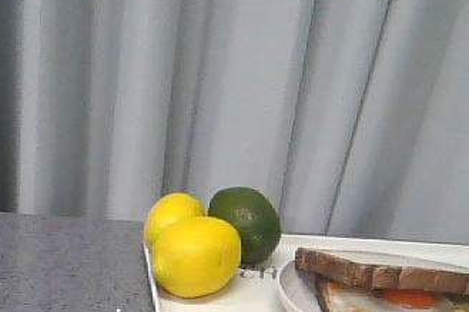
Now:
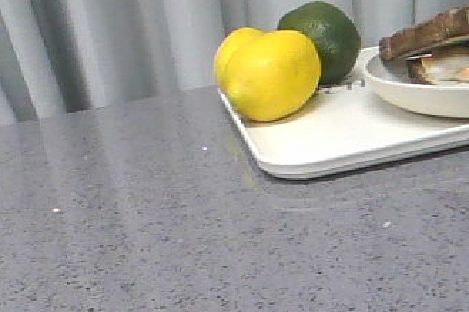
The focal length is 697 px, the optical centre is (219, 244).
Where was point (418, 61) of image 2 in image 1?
[325, 283]
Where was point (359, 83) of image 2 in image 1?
[271, 272]
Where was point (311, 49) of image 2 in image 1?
[236, 241]
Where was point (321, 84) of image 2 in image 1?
[238, 267]
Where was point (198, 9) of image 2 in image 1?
[145, 152]
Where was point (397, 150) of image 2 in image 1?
out of view
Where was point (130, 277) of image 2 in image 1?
out of view
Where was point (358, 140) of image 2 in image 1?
out of view
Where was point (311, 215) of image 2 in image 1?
out of view
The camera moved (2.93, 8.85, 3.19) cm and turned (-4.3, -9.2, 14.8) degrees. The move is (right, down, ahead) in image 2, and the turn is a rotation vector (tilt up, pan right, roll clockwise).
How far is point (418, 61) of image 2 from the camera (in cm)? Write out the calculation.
Same point in image 1: (325, 283)
Lens distortion: small
With the camera's turn undone = (325, 283) rotated by (4.3, 9.2, -14.8) degrees = (442, 187)
Shift in y = 187 - 61 = 126 px
Pixels from centre = 187 - 244 = -57 px
Depth = (focal length × move down - pixels from centre × move ahead) / shift = (697 × 8.85 - (-57) × 3.19) / 126 = (6168.45 - (-181.83)) / 126 = 6350.28 / 126 = 50.4 cm
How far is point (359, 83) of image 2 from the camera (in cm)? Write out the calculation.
Same point in image 1: (271, 272)
Lens distortion: small
With the camera's turn undone = (271, 272) rotated by (4.3, 9.2, -14.8) degrees = (384, 191)
Shift in y = 191 - 83 = 108 px
Pixels from centre = 191 - 244 = -53 px
Depth = (focal length × move down - pixels from centre × move ahead) / shift = (697 × 8.85 - (-53) × 3.19) / 108 = (6168.45 - (-169.07)) / 108 = 6337.52 / 108 = 58.7 cm
